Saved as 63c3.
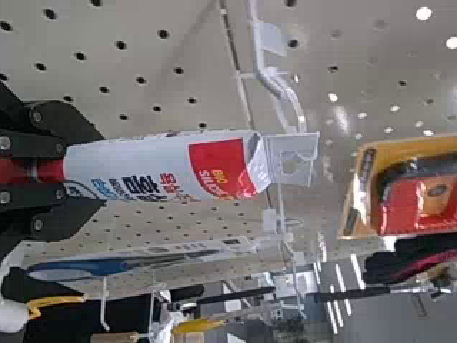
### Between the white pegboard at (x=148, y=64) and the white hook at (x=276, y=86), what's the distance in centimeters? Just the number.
12.7

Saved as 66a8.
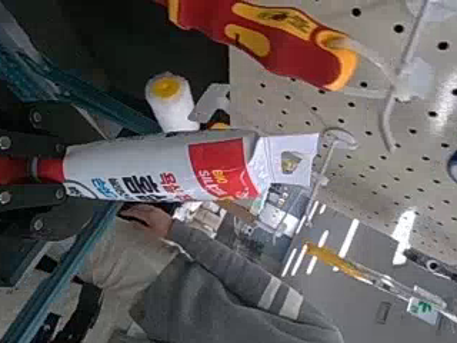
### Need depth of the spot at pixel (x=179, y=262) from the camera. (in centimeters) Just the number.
90.2

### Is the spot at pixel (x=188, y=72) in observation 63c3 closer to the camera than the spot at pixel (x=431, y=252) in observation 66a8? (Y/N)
Y

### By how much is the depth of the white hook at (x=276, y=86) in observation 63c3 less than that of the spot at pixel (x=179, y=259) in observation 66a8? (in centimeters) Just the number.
78.7

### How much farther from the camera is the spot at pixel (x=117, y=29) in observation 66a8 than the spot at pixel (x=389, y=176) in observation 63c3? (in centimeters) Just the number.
18.4

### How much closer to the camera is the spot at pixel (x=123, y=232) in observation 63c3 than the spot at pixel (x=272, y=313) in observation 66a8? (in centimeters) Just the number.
47.0

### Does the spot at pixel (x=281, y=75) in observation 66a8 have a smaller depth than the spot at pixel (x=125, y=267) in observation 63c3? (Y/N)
Y

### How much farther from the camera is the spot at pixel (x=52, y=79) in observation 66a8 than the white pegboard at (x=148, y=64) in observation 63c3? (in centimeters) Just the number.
3.6

